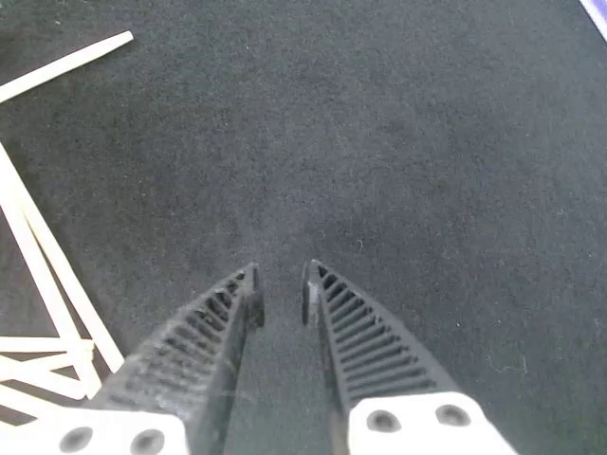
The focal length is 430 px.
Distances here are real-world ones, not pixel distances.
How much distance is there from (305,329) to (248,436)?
4.8cm

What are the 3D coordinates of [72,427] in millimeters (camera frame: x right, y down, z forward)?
(-39, 36, 75)

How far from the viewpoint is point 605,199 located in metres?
0.22

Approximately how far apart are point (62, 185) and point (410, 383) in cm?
16.8

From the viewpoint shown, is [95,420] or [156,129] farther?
[156,129]

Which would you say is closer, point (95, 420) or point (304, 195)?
point (95, 420)

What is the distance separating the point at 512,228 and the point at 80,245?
0.20 meters

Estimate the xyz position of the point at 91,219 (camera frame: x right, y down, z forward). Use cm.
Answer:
(-8.9, -0.1, 18.6)

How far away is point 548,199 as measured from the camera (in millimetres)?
220

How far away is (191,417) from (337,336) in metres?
0.04

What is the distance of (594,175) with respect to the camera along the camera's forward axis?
0.23 meters

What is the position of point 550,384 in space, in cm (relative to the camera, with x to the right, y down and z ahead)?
(11.5, 7.4, 19.7)

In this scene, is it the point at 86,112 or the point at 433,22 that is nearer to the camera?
the point at 86,112

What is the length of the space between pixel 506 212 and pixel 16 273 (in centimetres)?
22.4

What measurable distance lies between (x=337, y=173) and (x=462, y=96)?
82 mm

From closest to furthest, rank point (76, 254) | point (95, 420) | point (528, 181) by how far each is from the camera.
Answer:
point (95, 420)
point (76, 254)
point (528, 181)

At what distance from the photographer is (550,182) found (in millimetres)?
222

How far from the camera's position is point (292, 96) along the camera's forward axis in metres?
0.21

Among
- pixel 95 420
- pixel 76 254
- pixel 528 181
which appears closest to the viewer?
pixel 95 420

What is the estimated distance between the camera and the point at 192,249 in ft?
0.62

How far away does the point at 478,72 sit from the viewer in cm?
23.2

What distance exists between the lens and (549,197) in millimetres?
220

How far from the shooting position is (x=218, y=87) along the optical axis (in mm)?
209
